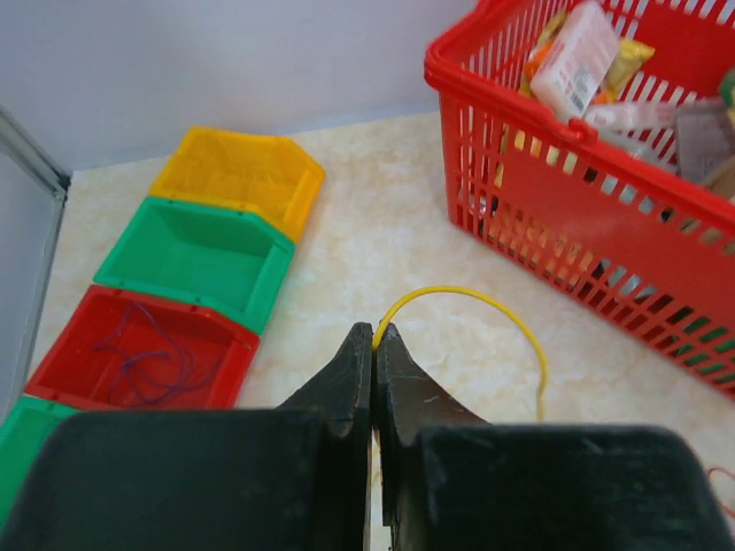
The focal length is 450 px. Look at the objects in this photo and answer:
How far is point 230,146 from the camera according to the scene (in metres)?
0.584

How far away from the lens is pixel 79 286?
0.563 meters

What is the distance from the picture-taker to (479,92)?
1.137 ft

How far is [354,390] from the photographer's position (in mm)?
88

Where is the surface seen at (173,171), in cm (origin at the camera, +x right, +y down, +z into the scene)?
(-24.6, -12.9, 55.0)

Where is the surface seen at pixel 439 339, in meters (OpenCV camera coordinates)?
(0.073, 0.070, 0.500)

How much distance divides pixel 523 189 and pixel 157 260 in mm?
430

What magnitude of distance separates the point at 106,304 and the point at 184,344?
0.091 meters

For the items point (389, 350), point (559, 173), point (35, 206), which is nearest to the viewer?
point (389, 350)

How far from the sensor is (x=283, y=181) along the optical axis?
606 millimetres

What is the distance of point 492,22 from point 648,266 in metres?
0.261

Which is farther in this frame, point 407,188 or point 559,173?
point 407,188

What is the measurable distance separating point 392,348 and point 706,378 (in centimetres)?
46.4

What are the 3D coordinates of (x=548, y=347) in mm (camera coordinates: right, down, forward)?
(191, 78, 488)

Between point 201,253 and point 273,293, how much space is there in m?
0.135

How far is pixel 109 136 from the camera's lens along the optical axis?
643 mm

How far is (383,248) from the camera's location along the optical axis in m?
0.565

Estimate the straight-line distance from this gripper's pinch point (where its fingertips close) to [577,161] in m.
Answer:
0.265

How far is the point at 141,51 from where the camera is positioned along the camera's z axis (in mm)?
550

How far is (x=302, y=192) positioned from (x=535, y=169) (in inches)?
11.47

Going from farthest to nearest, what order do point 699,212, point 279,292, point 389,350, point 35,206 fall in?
point 35,206
point 279,292
point 699,212
point 389,350

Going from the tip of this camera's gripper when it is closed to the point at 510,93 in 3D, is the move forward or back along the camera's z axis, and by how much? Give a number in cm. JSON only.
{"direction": "forward", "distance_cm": 18.8}

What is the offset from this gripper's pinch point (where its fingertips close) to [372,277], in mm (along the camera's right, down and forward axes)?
(-2, -18, 396)

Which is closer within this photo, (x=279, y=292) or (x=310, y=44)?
(x=279, y=292)

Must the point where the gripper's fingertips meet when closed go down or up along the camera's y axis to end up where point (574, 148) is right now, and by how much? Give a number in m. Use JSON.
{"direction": "up", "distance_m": 0.111}

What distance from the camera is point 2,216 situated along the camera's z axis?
575 mm

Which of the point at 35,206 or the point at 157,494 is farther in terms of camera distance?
the point at 35,206
